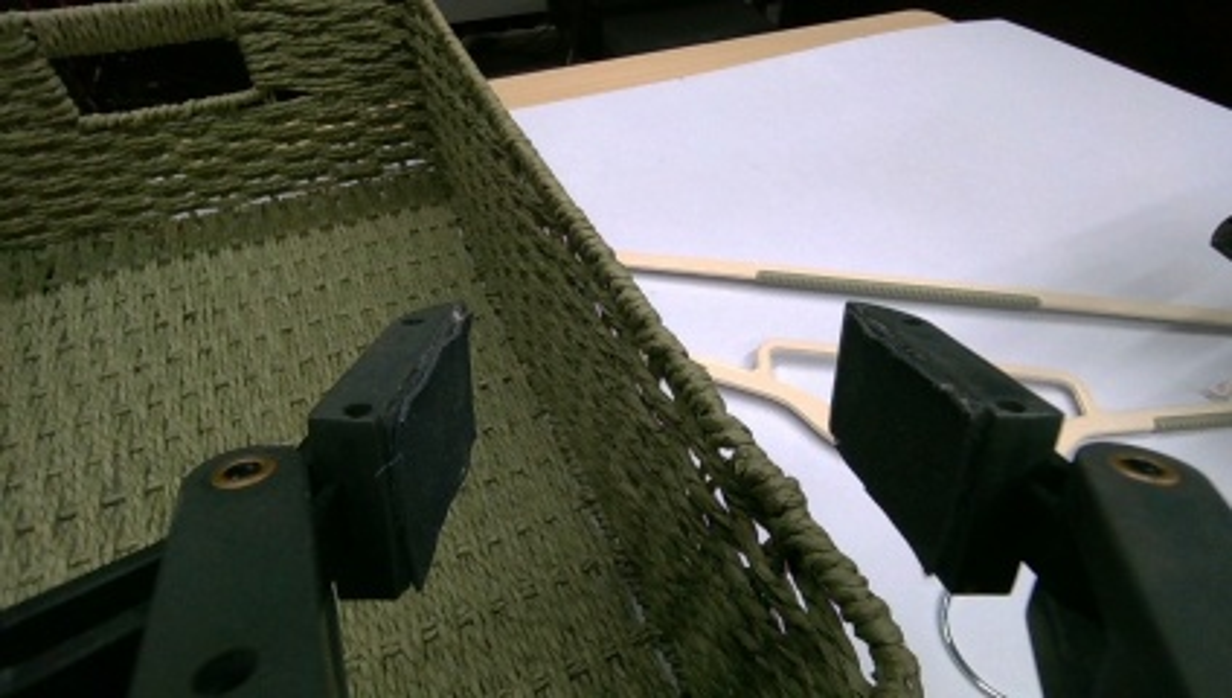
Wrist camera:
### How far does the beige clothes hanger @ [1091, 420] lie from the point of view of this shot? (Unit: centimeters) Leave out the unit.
29.2

